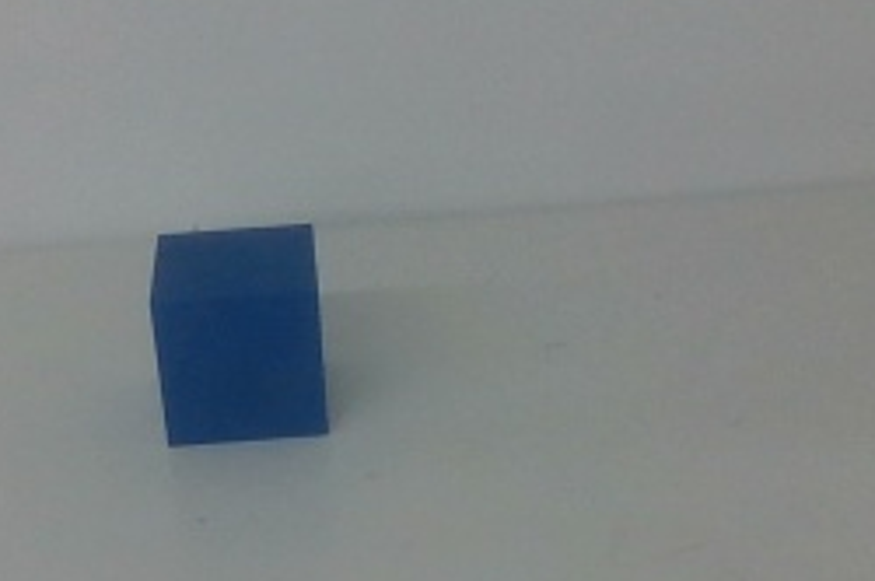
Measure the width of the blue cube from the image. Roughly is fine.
I'd put it at 5cm.
